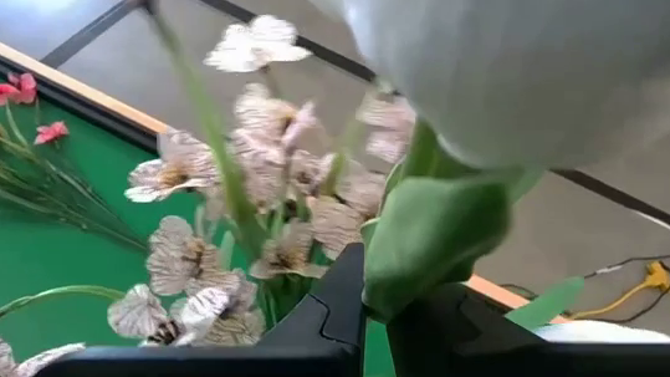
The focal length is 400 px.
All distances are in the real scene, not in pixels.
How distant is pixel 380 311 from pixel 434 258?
0.017 m

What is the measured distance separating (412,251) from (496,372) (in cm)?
2.9

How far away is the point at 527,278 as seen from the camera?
4.613 ft

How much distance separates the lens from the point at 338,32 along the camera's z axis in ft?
6.073

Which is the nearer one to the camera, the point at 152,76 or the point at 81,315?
the point at 81,315

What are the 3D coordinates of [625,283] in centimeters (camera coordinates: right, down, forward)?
(107.0, 34.7, 144.1)

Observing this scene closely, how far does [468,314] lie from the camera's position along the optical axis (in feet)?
0.217

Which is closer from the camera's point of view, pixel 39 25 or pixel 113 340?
pixel 113 340

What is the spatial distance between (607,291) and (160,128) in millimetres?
1579

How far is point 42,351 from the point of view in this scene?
351 mm

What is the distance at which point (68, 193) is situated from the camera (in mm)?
418

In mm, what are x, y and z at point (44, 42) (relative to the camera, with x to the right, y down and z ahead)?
(-1135, -568, 1593)

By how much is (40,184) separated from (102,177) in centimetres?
5.7

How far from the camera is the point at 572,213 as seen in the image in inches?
61.47

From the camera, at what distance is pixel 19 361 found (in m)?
0.344

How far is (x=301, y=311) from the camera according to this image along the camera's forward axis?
6.8 centimetres

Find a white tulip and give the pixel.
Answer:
(532,50)

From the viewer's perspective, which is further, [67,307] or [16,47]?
[16,47]
